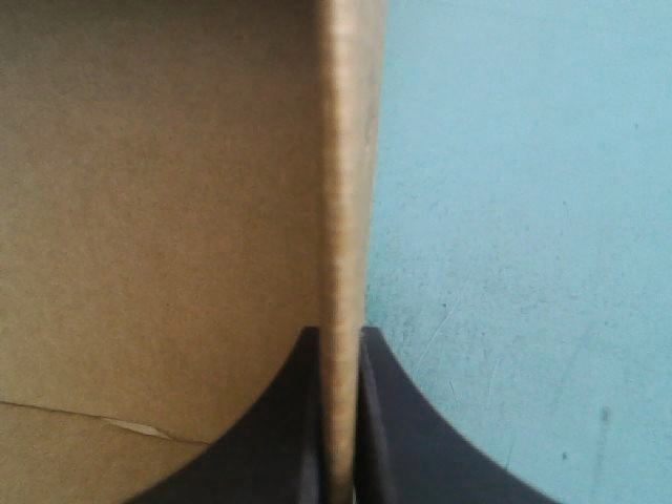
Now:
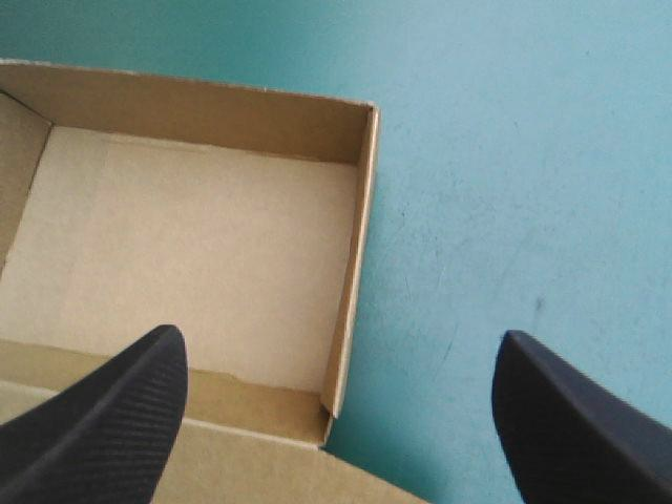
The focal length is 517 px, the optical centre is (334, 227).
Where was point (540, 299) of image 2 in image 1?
[606, 409]
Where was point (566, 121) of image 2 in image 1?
[620, 200]
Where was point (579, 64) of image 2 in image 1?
[628, 138]
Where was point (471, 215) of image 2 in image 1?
[522, 308]
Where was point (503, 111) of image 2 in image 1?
[550, 189]
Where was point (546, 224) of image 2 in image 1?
[607, 318]
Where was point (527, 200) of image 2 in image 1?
[583, 290]
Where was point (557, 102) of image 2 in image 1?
[608, 179]
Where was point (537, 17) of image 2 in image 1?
[579, 86]
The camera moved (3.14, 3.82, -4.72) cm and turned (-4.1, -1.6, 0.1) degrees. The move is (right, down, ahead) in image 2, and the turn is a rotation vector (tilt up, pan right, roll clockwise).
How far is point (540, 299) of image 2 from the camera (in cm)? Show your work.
In image 1: (606, 409)
Lens distortion: small
Without the rotation = (606, 409) rotated by (4.1, 1.6, -0.1) degrees = (619, 370)
Disparity in x = 619 - 540 = 79 px
Pixels from centre = 619 - 334 = 285 px
Depth = (focal length × move right - pixels from centre × move ahead) / disparity = (517 × 3.14 - 285 × (-4.72)) / 79 = (1623.38 - (-1345.2)) / 79 = 2968.58 / 79 = 37.6 cm
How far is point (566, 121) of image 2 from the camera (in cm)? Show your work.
In image 1: (620, 200)
Lens distortion: small
Without the rotation = (620, 200) rotated by (4.1, 1.6, -0.1) degrees = (641, 161)
Disparity in x = 641 - 566 = 75 px
Pixels from centre = 641 - 334 = 307 px
Depth = (focal length × move right - pixels from centre × move ahead) / disparity = (517 × 3.14 - 307 × (-4.72)) / 75 = (1623.38 - (-1449.04)) / 75 = 3072.42 / 75 = 41.0 cm
